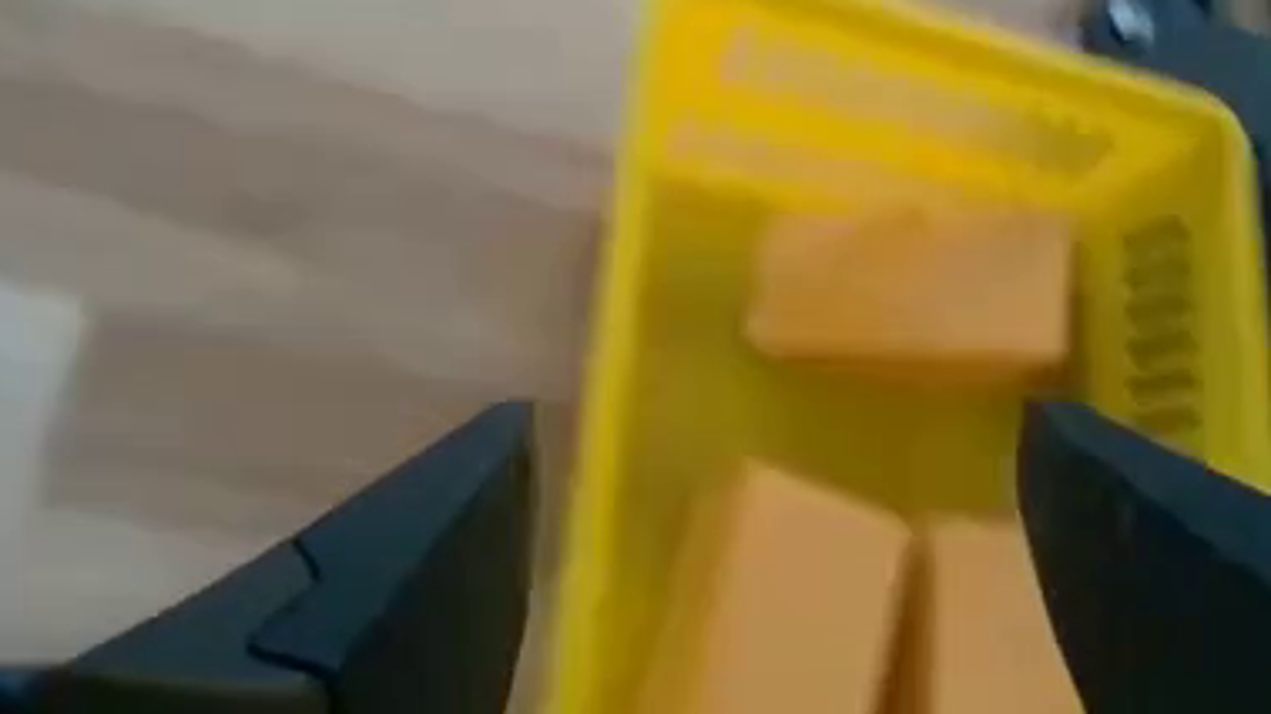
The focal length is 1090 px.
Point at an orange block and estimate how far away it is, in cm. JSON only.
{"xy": [917, 289], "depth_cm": 20.1}
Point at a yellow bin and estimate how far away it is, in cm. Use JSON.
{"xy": [826, 98], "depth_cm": 19.1}
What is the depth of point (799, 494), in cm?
17.2
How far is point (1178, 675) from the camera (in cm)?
7.7
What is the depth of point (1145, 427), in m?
0.198
